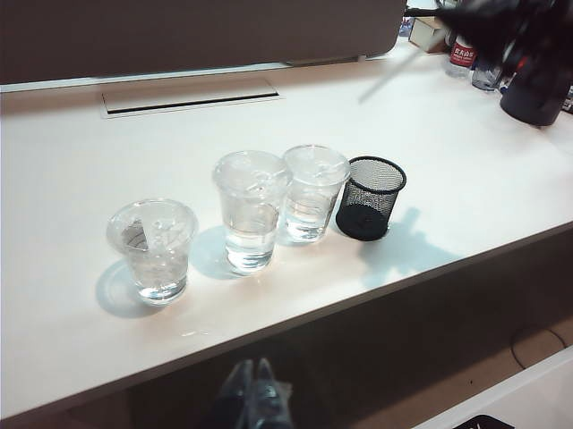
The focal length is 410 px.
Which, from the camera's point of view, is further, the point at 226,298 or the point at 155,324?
the point at 226,298

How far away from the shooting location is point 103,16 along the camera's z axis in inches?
32.07

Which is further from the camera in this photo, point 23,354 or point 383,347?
point 383,347

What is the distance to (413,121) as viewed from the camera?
93.4cm

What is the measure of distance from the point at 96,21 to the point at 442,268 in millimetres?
802

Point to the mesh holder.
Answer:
(372, 197)

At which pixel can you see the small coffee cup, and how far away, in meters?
(154, 246), 0.448 meters

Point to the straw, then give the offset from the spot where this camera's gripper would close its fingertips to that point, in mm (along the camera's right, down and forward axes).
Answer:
(392, 74), offset (280, -427, 1028)

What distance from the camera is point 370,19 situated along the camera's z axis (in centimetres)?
107.4

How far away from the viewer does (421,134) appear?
895mm

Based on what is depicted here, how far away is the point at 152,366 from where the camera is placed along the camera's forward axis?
449 mm

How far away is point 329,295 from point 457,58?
89.3cm

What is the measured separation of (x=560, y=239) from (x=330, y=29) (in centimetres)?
143.1

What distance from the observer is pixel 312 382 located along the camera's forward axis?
1201mm

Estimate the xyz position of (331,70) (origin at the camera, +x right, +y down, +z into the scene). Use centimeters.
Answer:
(10.2, -39.5, 110.5)

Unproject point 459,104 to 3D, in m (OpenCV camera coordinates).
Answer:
(0.418, -0.282, 1.030)

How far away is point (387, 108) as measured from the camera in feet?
3.184

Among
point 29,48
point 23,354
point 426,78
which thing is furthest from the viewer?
point 426,78

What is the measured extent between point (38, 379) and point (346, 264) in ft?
1.288

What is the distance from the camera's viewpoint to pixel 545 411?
1.475 feet
